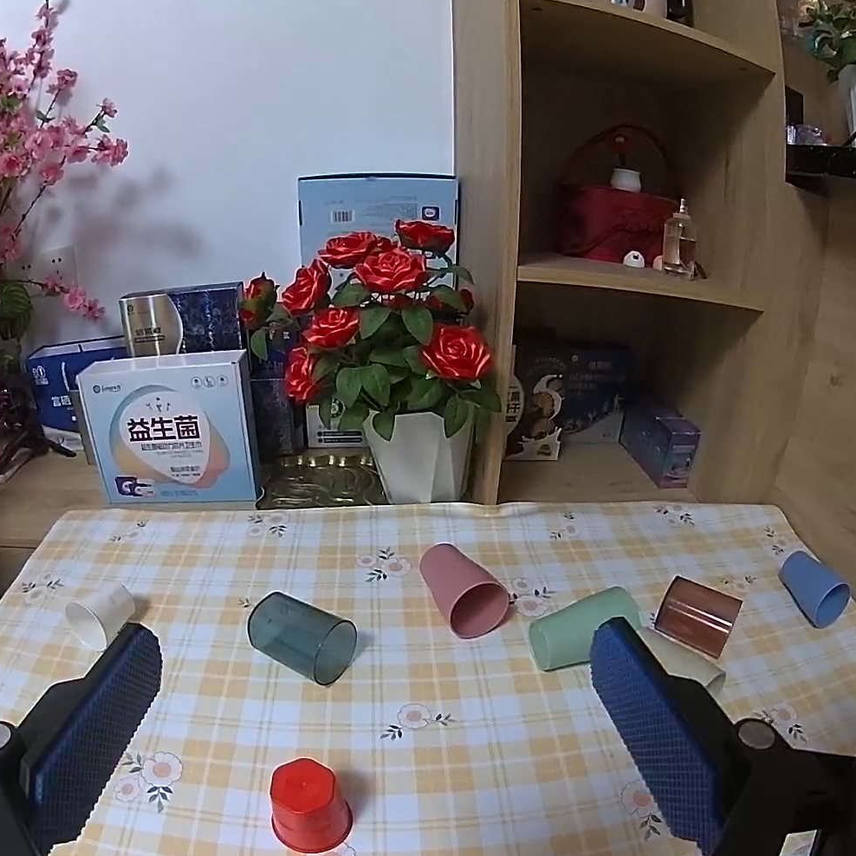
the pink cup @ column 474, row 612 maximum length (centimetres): 11.5
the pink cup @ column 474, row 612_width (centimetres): 6.4
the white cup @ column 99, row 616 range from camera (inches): 19.9
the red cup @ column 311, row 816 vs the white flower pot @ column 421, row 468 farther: white flower pot
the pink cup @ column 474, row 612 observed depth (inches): 22.8
